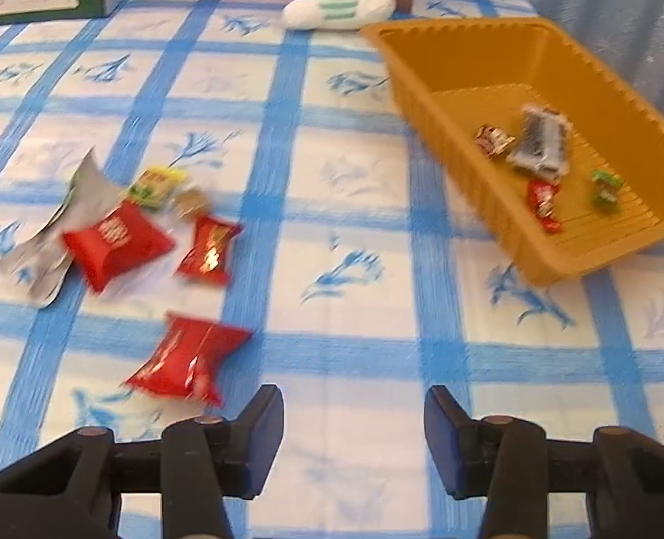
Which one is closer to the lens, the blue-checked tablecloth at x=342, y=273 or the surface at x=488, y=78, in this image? The blue-checked tablecloth at x=342, y=273, it seems.
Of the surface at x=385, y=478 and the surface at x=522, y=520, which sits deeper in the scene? The more distant is the surface at x=385, y=478.
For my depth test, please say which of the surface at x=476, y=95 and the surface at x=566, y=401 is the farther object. That would be the surface at x=476, y=95.
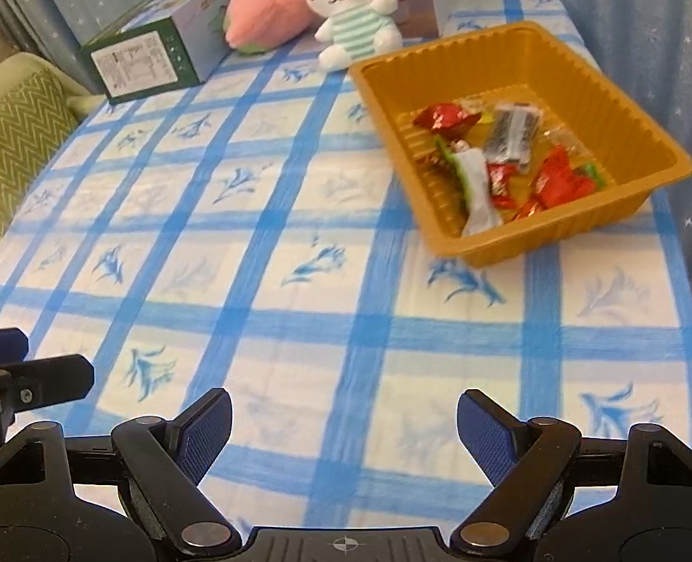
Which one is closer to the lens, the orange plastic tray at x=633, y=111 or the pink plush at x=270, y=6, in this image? The orange plastic tray, it seems.
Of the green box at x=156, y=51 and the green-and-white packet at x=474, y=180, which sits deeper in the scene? The more distant is the green box.
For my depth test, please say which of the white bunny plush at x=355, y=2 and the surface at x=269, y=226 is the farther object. That would be the white bunny plush at x=355, y=2.
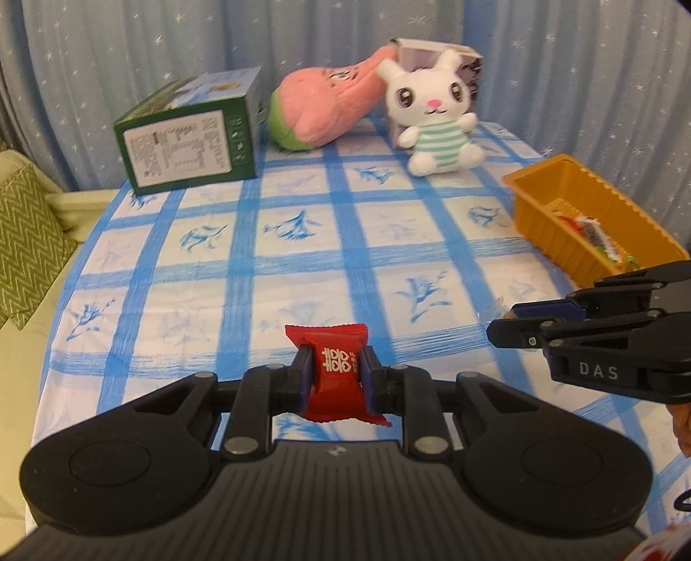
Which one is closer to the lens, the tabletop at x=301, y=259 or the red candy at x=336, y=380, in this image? The red candy, it seems.
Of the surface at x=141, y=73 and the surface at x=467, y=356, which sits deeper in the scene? The more distant is the surface at x=141, y=73.
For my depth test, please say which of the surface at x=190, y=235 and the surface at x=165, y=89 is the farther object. That would be the surface at x=165, y=89.
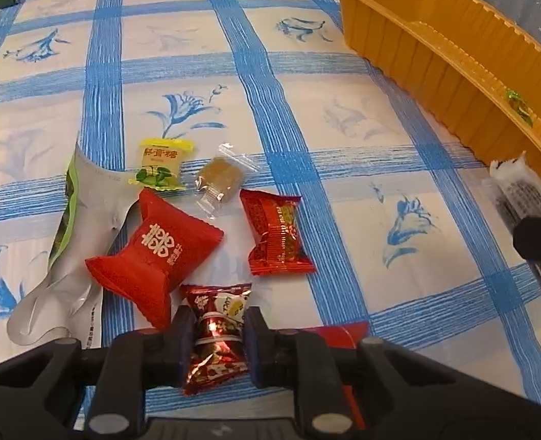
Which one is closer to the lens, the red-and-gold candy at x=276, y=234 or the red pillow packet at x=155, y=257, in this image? The red pillow packet, it seems.
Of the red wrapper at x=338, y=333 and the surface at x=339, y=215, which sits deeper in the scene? The more distant is the surface at x=339, y=215.
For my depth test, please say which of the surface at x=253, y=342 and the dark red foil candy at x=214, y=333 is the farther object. That would be the dark red foil candy at x=214, y=333.
